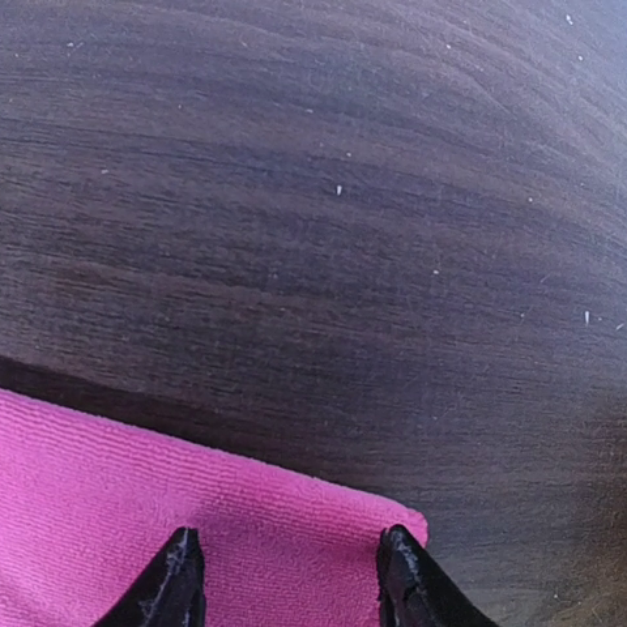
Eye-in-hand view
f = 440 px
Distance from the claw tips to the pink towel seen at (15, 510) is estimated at 0.07 meters.
